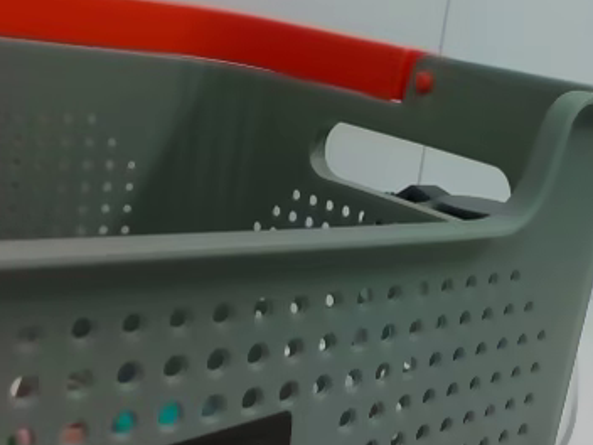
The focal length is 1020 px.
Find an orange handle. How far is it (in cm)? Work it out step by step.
Location: (145, 27)
Edges: (144, 51), (152, 0)
Size in pixels = sqrt((152 - 144)^2 + (51 - 0)^2) = 52 px
Actual size: about 2.3 cm
Depth = focal length * actual size / size in pixels = 1020 * 2.3 / 52 = 45.1 cm
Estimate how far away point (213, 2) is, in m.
0.524
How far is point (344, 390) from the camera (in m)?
0.247
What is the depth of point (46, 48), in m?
0.433
